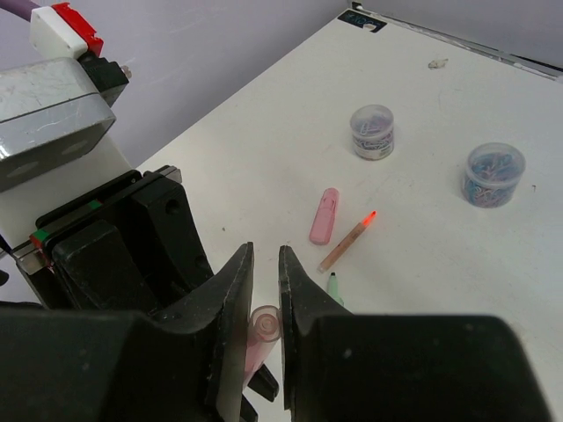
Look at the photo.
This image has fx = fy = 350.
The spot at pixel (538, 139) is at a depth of 17.4 inches.
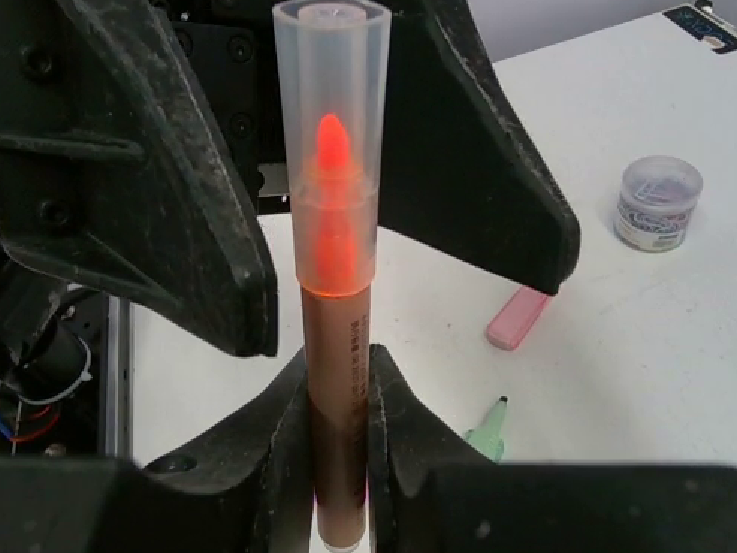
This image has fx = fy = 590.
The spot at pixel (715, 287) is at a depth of 17.7 inches.
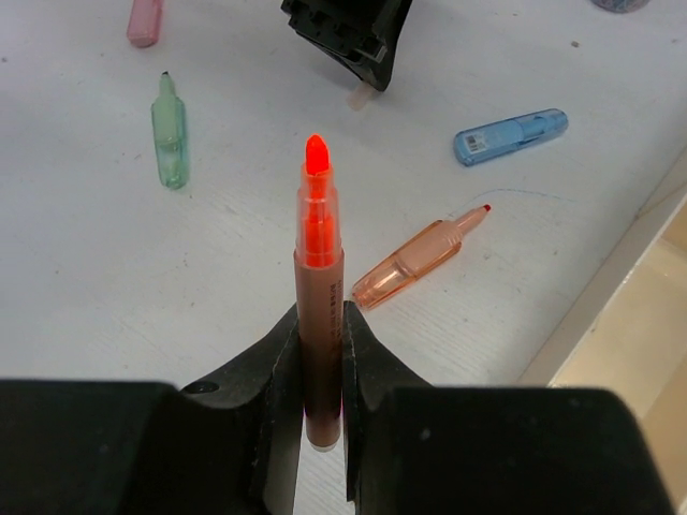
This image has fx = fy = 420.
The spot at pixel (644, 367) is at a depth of 10.4 inches.
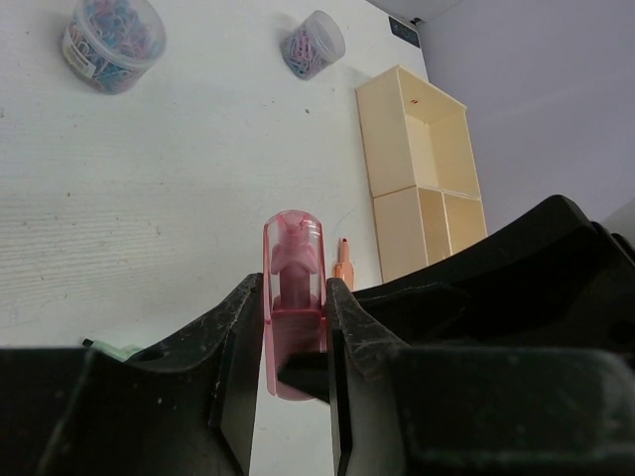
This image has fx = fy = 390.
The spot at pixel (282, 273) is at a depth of 5.4 inches.
